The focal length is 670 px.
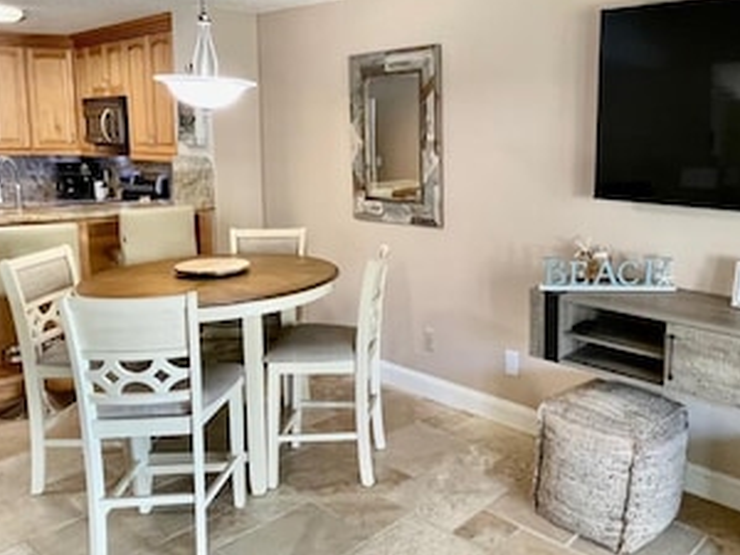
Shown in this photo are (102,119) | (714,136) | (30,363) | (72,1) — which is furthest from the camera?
(102,119)

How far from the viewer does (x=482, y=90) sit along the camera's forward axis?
131 inches

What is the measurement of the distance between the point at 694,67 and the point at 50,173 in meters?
5.94

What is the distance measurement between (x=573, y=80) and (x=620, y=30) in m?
0.37

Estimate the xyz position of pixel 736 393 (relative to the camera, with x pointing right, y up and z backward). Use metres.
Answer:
(1.24, -0.40, -2.05)

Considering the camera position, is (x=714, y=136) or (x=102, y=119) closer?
(x=714, y=136)

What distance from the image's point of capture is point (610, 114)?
2.63 metres

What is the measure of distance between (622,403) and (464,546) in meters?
0.80

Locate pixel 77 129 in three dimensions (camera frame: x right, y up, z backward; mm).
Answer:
(-2359, 1276, -6431)

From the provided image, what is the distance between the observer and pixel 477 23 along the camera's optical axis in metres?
3.29

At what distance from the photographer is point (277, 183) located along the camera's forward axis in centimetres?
496

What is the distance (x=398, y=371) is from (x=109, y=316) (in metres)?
2.08

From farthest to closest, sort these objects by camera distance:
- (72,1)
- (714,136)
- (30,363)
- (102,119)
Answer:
(102,119) > (72,1) > (30,363) > (714,136)

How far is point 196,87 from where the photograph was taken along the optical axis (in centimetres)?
281

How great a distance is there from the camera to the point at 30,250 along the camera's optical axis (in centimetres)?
403

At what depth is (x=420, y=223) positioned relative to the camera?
12.7ft

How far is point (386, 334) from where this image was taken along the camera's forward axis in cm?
423

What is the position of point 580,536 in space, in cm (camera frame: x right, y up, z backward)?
(81, -99, -247)

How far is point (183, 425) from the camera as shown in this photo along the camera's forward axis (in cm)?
255

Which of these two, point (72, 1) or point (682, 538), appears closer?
point (682, 538)

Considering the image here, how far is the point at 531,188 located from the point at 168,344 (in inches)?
68.2

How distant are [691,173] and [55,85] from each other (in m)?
5.61

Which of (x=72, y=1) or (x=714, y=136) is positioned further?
(x=72, y=1)
